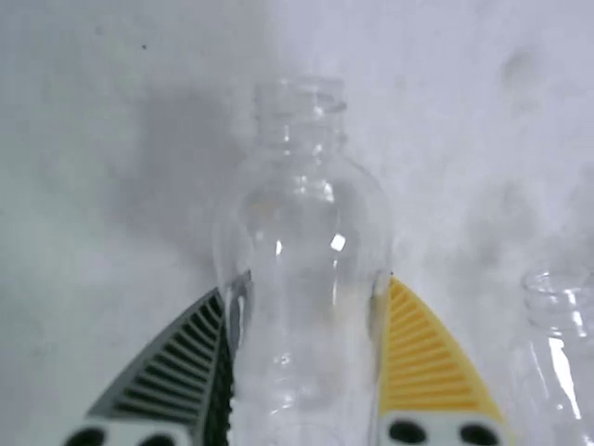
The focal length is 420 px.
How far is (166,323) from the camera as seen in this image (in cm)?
13.6

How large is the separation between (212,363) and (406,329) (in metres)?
0.056

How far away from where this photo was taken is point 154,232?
0.130 metres

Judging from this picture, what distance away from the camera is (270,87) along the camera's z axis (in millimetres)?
124

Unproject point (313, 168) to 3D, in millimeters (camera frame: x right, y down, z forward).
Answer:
(5, -18, 136)

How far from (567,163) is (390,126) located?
59 mm

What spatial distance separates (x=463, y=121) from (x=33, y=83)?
126 millimetres

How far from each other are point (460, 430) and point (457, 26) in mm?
107

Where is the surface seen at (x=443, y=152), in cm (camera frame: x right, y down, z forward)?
(4.5, -2.2, 13.0)

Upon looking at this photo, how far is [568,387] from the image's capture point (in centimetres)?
15.0

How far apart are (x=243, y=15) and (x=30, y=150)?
0.073m

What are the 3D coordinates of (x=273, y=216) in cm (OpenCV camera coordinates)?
(-0.8, -0.2, 13.5)

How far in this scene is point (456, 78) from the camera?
0.126 m

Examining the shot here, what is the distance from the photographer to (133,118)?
122 millimetres

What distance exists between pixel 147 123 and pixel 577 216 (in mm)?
139

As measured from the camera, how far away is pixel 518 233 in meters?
0.137

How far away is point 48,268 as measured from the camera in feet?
0.425

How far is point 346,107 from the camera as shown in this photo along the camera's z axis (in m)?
0.126
